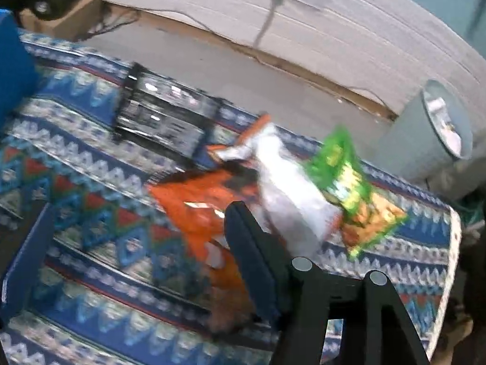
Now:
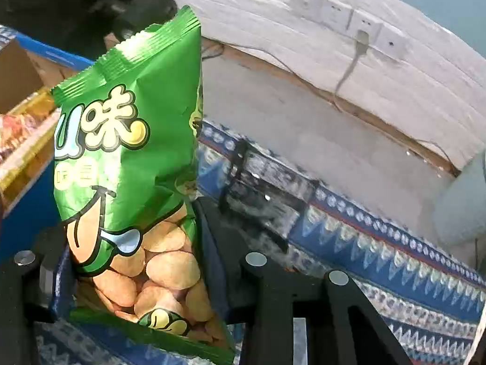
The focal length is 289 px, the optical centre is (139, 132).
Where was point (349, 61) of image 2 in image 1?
[266, 12]
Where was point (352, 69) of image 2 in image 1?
[270, 21]
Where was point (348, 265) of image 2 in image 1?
hidden
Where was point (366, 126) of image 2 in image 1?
[292, 77]
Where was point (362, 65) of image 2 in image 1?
[281, 16]
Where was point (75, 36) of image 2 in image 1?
out of view
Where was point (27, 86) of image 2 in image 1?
out of view
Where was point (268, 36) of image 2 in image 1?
out of view
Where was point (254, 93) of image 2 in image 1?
[171, 54]
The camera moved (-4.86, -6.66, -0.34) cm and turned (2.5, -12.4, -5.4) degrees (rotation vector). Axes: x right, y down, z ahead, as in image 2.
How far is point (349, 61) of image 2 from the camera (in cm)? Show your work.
In image 1: (266, 12)
Lens distortion: too large to triangulate
Depth: about 62.5 cm
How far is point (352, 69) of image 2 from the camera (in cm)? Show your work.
In image 1: (270, 21)
Lens distortion: too large to triangulate
Depth: about 63.6 cm
